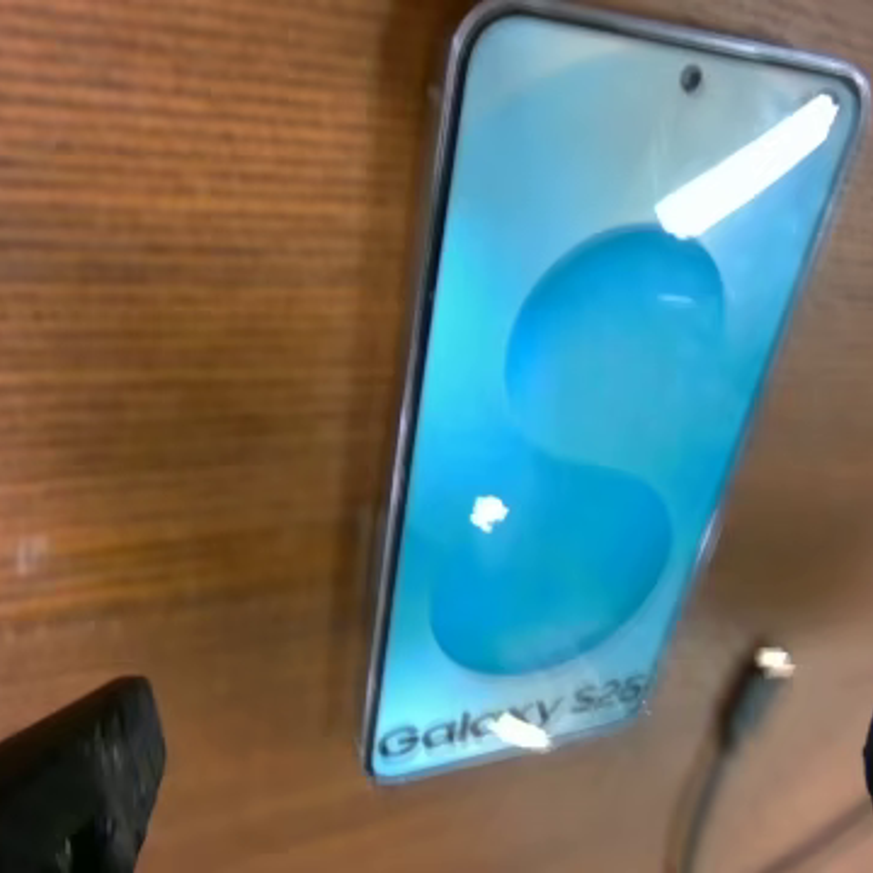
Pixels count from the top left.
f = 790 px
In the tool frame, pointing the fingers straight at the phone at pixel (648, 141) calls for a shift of 0.7 inches right and 2.4 inches up.
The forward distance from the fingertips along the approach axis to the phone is 1.9 inches.
